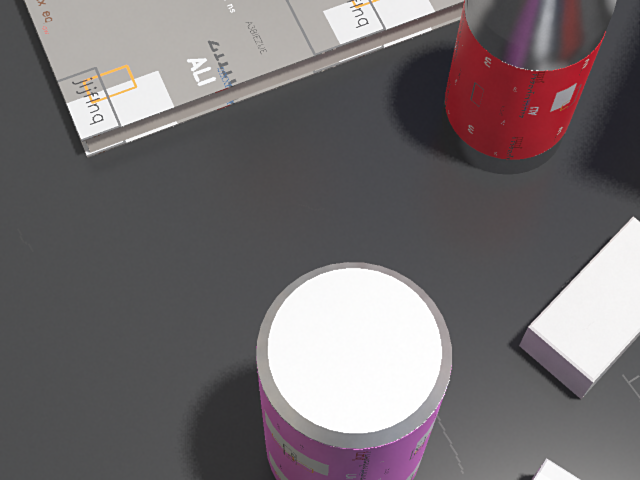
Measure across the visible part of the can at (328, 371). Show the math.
Physical size ≈ 6.4 cm
Opposite edges: (257, 371), (450, 371)
Size in the image = 450 - 257 = 193 px
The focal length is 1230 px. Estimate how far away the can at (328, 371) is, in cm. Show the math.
Distance from the camera = focal length * physical size / size in the image = 1230 * 6.4 / 193 = 40.8 cm
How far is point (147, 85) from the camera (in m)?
0.572
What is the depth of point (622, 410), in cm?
52.7
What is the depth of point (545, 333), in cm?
51.4
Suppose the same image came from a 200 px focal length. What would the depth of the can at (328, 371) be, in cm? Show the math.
Distance from the camera = focal length * physical size / size in the image = 200 * 6.4 / 193 = 6.6 cm
